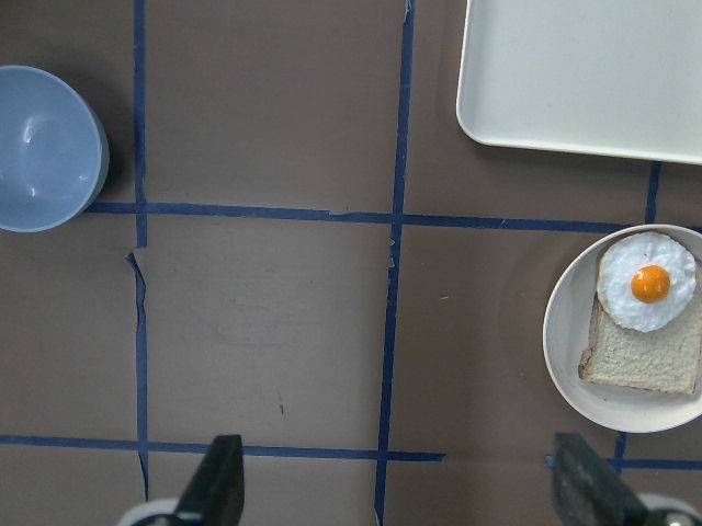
How far is the bread from the end of the gripper fingers? Round it. Answer in a sentence.
Distance is 43cm.
